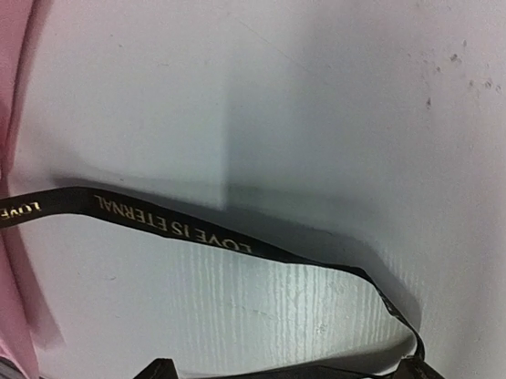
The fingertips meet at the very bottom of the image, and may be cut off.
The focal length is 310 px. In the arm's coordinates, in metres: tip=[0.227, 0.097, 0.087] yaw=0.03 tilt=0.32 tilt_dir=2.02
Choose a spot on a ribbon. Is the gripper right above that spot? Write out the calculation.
Ribbon: pixel (174, 229)
Spot straight below the gripper: (309, 278)
Offset right in the picture ≈ -0.078 m
Offset up in the picture ≈ 0.030 m
Picture right, in the arm's axes = (cos(yaw), sin(yaw)) = (cos(0.03), sin(0.03)) = (1.000, 0.030)
Picture up, in the arm's axes = (-sin(yaw), cos(yaw)) = (-0.030, 1.000)
Move = offset right * picture right + offset up * picture up = -0.078 * (1.000, 0.030) + 0.030 * (-0.030, 1.000) = (-0.079, 0.028) m
New position = tip + move = (0.227, 0.097) + (-0.079, 0.028) = (0.148, 0.125) m
Length of the move = sqrt((-0.079)^2 + 0.028^2) = 0.084 m
Lined up (within 0.02 m)? 0.084 >= 0.02, so no
